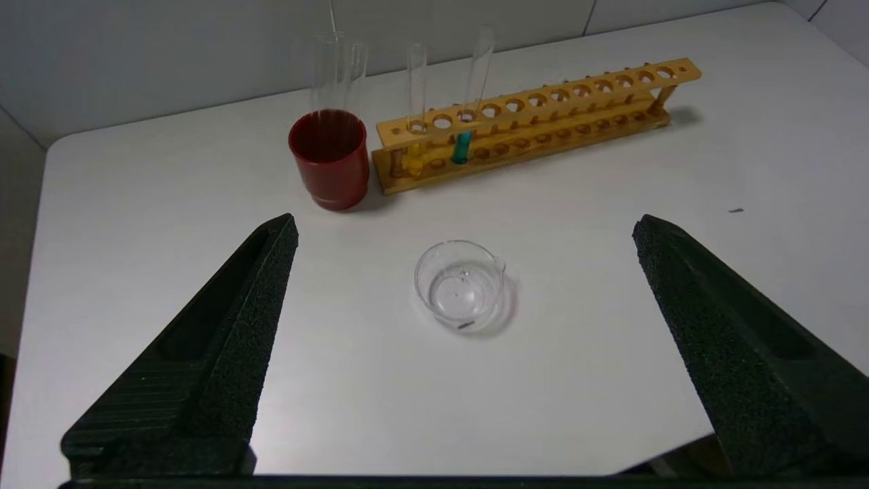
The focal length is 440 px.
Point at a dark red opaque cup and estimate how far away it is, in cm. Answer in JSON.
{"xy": [327, 134], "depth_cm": 49.0}
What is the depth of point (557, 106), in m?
0.493
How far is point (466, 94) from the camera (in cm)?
58.3
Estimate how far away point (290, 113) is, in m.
0.584
